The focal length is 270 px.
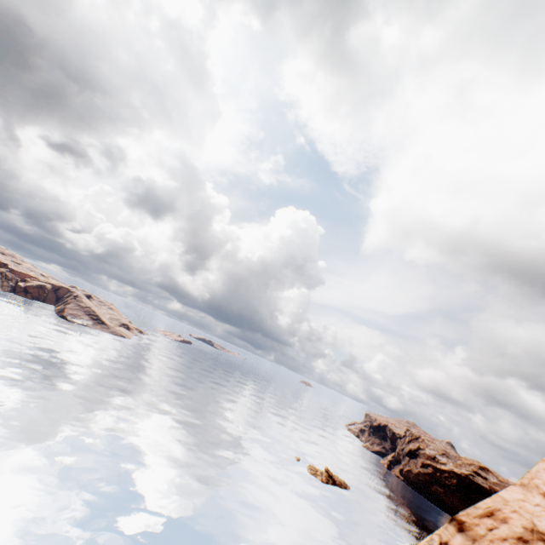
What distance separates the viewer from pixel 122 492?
3241 cm

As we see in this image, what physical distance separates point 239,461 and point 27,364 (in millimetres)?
46947

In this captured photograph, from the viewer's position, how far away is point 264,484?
159ft

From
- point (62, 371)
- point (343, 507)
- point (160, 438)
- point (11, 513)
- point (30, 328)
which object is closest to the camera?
point (11, 513)

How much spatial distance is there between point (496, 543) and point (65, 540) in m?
48.2

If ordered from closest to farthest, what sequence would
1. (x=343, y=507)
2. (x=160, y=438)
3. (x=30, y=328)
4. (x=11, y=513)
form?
(x=11, y=513) → (x=160, y=438) → (x=343, y=507) → (x=30, y=328)

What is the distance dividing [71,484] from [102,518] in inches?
224

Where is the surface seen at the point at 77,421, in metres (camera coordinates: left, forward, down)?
(30.77, 43.09, 23.50)

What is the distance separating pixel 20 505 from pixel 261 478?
121 feet

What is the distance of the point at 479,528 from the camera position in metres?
36.0

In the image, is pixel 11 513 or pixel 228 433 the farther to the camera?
pixel 228 433

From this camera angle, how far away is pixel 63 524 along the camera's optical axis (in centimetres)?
2536

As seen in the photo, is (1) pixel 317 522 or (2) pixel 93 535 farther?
(1) pixel 317 522

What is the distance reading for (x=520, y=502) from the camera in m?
35.4

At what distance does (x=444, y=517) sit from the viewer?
71625 mm

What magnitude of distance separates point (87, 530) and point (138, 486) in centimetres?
910

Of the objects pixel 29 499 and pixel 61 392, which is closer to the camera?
pixel 29 499

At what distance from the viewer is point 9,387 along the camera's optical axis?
145 feet

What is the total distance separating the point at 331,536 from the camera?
41.5m

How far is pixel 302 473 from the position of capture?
6050 cm

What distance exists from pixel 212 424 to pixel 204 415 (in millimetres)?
4333

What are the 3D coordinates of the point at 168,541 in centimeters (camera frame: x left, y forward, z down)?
(1092, 2853, 2813)

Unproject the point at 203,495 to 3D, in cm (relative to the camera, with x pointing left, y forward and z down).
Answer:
(965, 3838, 3136)
